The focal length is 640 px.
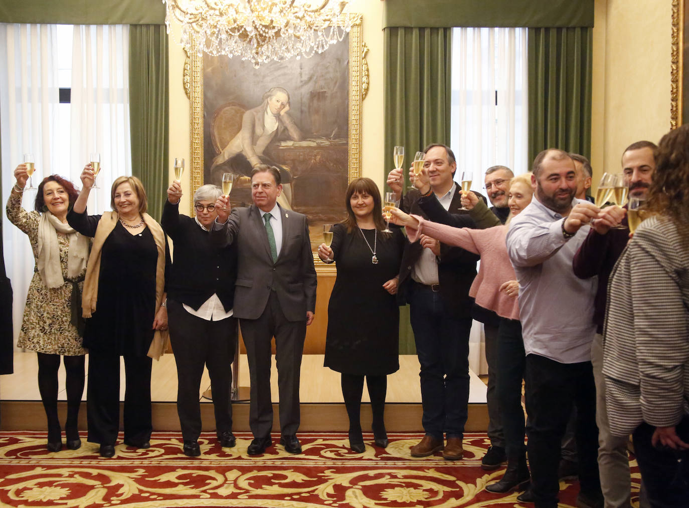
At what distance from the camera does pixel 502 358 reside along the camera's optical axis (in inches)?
126

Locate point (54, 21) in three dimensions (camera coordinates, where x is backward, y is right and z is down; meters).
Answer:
(-6.53, -2.96, -2.38)

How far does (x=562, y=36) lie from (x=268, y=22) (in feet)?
10.7

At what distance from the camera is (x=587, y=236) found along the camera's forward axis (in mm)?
2412

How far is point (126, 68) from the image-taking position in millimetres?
6656

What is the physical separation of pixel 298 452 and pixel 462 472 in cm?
97

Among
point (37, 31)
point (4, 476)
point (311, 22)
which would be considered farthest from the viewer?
point (37, 31)

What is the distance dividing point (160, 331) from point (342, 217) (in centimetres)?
314

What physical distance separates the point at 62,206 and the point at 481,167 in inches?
169

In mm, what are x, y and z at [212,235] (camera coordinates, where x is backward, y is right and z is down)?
(-3664, -754, -108)

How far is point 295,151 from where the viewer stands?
6.66 metres

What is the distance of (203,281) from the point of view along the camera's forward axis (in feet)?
12.3

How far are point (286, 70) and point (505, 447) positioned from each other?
15.1ft

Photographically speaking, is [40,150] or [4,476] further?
[40,150]

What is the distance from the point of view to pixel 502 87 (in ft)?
22.0

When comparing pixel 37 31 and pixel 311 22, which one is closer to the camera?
pixel 311 22

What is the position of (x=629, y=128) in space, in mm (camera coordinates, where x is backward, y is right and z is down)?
(-6012, 2680, -1186)

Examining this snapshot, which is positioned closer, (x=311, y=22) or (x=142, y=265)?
(x=142, y=265)

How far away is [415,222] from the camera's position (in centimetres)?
332

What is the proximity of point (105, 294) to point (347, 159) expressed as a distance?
350 cm

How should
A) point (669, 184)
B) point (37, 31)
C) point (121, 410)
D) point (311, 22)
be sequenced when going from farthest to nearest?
1. point (37, 31)
2. point (311, 22)
3. point (121, 410)
4. point (669, 184)

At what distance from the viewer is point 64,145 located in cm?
675

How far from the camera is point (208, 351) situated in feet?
12.6
